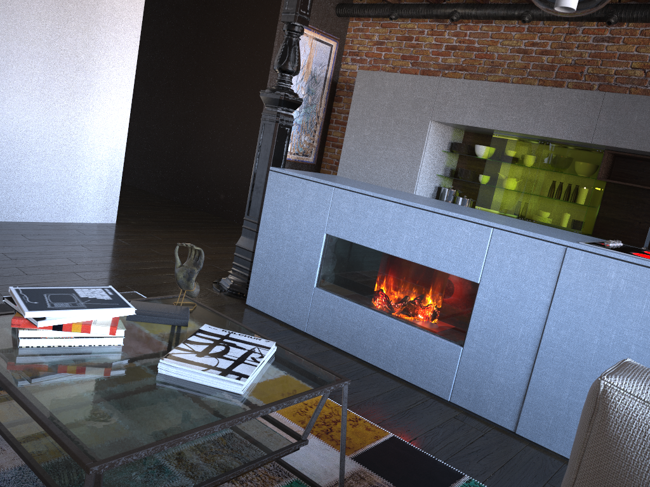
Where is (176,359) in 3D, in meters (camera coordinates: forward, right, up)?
(1.39, -0.37, -0.28)

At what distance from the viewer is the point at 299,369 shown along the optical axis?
156 centimetres

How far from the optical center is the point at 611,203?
4835mm

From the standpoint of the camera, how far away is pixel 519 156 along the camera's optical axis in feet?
16.2

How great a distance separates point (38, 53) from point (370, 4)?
11.3ft

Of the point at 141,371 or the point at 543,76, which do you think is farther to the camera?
the point at 543,76

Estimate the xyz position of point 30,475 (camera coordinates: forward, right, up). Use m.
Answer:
(1.52, -0.79, -0.62)

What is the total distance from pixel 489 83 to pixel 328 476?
3.91 metres

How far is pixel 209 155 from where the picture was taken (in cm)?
643

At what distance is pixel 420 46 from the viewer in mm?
5962

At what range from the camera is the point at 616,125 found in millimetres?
4164

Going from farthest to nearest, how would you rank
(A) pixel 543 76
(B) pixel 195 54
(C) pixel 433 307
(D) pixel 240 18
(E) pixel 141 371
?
(B) pixel 195 54 → (D) pixel 240 18 → (A) pixel 543 76 → (C) pixel 433 307 → (E) pixel 141 371

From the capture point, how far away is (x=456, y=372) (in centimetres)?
251

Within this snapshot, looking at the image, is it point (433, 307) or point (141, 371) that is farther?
point (433, 307)

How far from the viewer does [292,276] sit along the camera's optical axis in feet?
10.2

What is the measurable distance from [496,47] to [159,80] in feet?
13.2

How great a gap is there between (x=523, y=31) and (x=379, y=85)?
1.42 metres

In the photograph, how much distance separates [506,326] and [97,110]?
3.68 meters

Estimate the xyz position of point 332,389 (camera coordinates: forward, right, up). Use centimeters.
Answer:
(149, 2, -38)

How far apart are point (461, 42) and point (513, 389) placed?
429 cm

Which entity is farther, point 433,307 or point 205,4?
point 205,4

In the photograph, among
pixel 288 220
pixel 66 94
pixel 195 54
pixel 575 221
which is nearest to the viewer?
pixel 288 220

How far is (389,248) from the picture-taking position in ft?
8.90
